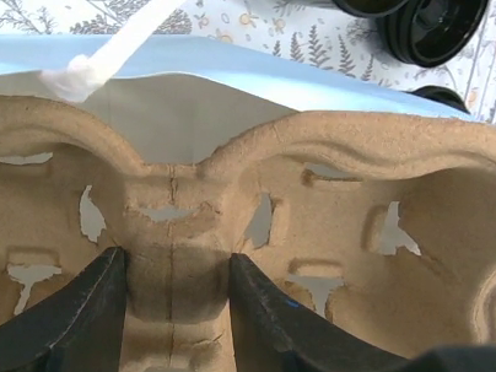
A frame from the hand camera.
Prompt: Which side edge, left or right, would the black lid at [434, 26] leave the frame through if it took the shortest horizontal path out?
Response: right

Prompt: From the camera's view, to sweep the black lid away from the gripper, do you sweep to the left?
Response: no

